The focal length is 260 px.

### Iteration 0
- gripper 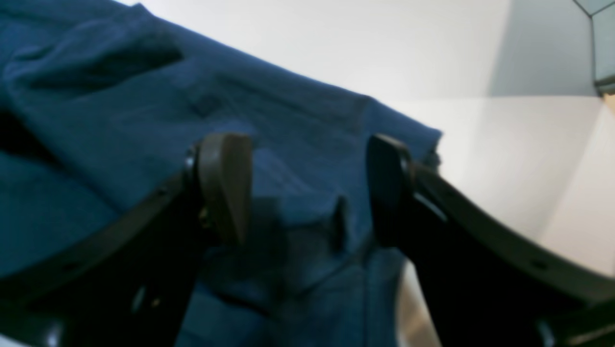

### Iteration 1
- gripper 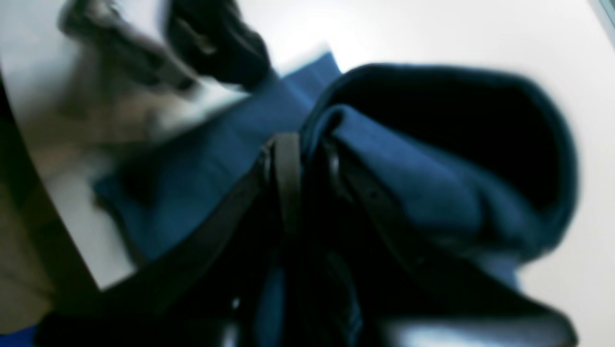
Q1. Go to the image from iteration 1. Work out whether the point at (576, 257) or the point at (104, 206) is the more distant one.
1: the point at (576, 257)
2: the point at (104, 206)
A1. 1

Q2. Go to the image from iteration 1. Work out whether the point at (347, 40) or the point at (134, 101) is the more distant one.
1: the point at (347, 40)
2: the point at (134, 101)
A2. 1

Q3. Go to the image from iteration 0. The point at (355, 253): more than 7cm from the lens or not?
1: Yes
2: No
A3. 1

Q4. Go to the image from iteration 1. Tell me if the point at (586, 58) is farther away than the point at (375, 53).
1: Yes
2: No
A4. 1

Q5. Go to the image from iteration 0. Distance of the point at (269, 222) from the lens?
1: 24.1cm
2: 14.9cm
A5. 2

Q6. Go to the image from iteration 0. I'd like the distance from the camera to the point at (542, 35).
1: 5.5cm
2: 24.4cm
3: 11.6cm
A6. 2

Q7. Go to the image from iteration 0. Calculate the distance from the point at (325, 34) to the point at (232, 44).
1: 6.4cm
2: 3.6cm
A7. 1

